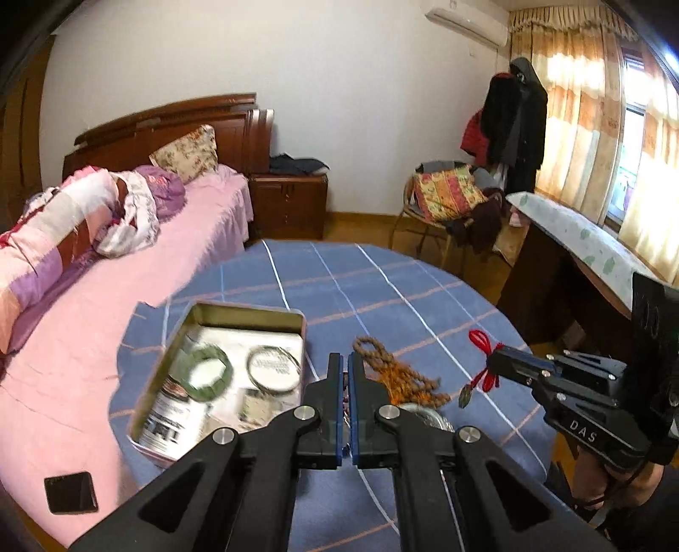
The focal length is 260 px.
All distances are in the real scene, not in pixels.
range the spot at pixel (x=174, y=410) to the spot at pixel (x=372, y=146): 2.20 m
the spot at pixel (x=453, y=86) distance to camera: 1.62 m
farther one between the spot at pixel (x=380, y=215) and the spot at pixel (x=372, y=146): the spot at pixel (x=380, y=215)
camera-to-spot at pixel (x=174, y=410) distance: 0.21 m
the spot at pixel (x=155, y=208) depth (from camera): 0.85 m
